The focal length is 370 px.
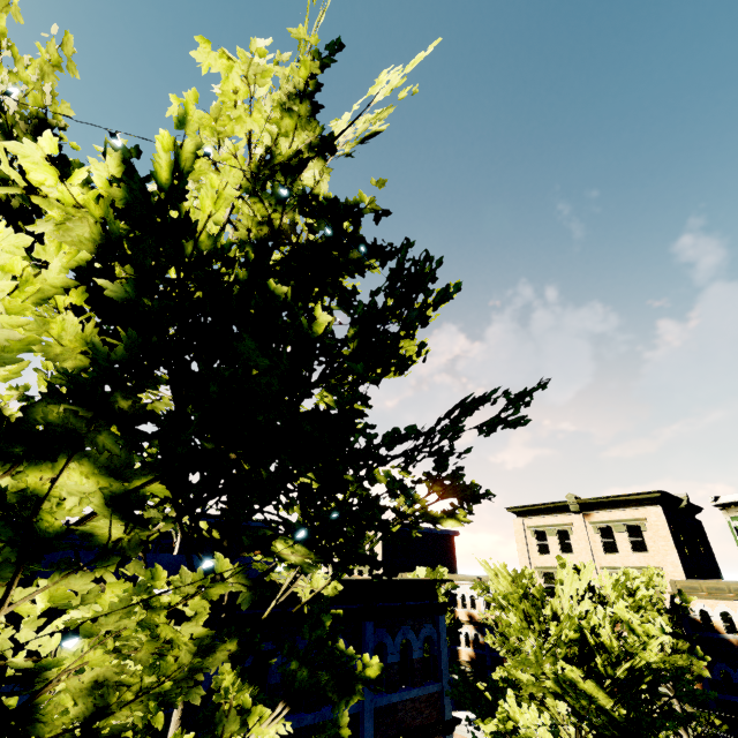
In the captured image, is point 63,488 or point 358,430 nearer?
point 63,488

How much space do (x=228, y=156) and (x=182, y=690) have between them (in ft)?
16.0

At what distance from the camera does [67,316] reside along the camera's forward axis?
7.34 feet

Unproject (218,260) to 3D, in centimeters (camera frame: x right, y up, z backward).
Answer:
(-126, 92, -310)

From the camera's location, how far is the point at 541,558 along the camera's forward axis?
29.8 meters

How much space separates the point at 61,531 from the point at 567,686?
33.9 ft

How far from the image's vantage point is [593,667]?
773 centimetres

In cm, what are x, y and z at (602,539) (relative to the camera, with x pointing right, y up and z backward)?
(1724, -1256, -2725)

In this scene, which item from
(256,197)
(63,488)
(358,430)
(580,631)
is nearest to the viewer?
(63,488)

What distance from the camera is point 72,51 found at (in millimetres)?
3143

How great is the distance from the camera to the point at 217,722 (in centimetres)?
370

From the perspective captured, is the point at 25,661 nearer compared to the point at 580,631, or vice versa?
the point at 25,661

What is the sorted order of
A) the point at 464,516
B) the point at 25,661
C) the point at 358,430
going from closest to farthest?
1. the point at 25,661
2. the point at 358,430
3. the point at 464,516

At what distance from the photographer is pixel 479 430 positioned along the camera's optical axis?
4.67m

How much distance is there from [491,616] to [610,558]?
1083 cm

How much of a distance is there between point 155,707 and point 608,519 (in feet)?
104

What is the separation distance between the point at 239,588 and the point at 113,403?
1.43 metres

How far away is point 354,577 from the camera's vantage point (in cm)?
1464

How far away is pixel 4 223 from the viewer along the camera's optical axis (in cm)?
120

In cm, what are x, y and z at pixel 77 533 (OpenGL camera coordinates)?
(-153, -86, -194)

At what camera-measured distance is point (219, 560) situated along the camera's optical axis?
2281mm

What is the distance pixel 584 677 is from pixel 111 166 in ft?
38.2
